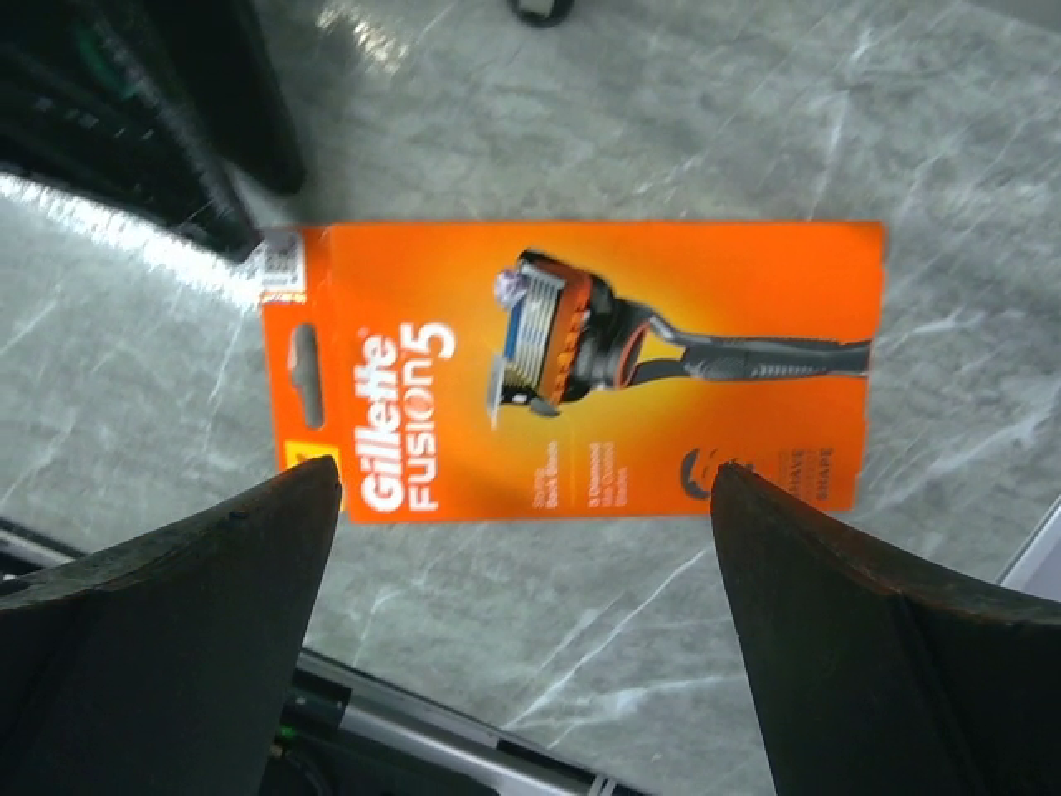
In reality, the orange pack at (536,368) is 9.7 centimeters wide.
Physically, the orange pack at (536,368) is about 19.8 centimeters in length.
